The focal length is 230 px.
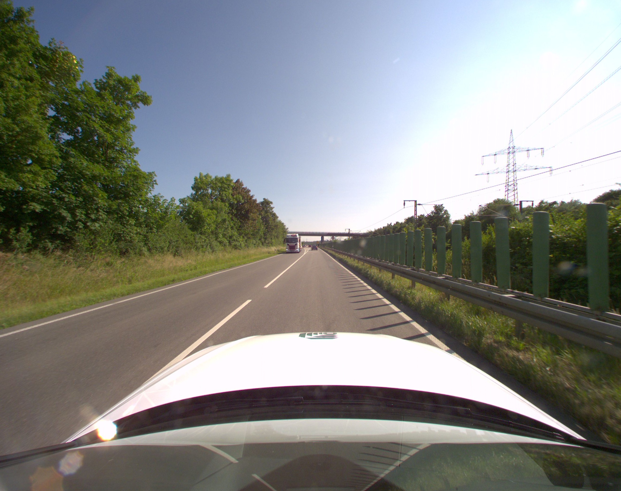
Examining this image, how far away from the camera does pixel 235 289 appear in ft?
26.3

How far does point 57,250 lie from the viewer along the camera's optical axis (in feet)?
34.9

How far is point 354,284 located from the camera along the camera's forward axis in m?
8.68

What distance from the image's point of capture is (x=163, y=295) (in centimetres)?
742

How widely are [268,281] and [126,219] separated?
31.2 feet

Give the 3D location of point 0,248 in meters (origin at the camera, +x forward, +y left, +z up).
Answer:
(8.96, 12.14, -0.14)

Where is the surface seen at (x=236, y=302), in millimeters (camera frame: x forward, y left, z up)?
(6194, 2100, -1529)

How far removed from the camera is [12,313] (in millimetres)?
5260

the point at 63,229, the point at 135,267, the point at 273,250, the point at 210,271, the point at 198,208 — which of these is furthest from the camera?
the point at 273,250

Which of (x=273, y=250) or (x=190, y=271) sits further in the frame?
(x=273, y=250)

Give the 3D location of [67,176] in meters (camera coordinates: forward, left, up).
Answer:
(10.11, 10.76, 2.90)

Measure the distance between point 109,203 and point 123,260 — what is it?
293 centimetres

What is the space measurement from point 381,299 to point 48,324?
7.46m

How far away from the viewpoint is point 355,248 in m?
18.6

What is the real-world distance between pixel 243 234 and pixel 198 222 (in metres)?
13.8

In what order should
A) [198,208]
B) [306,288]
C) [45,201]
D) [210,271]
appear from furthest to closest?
[198,208]
[210,271]
[45,201]
[306,288]

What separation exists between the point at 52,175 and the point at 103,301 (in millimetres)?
5752

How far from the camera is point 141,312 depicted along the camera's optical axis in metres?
5.38

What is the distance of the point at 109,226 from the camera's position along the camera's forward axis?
12.1m

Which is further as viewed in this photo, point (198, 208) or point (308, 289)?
point (198, 208)

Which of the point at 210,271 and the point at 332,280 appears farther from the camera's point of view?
the point at 210,271

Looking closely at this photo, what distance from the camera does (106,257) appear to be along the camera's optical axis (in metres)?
11.5

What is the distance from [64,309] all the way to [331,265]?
1347cm
